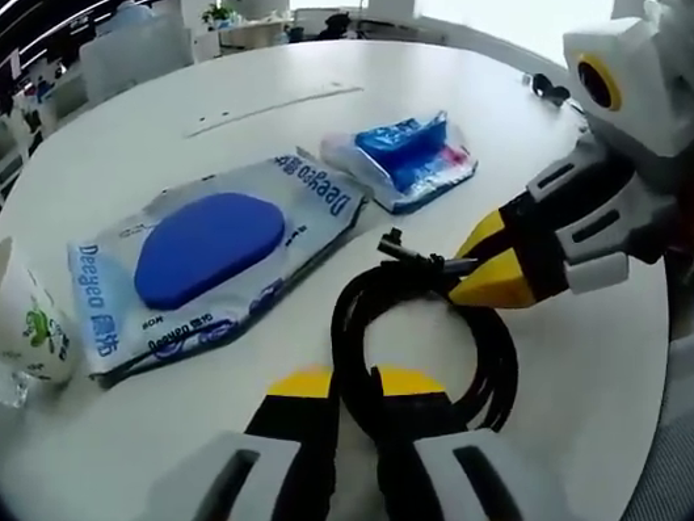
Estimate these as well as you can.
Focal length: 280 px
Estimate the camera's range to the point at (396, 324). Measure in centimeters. around 15.0 cm
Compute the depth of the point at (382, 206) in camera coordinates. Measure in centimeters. around 20.9 cm
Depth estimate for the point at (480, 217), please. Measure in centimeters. around 21.3 cm
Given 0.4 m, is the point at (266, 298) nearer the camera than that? yes
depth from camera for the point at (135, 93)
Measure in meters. around 0.450 m
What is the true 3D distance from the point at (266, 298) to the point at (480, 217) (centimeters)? around 17.9 cm
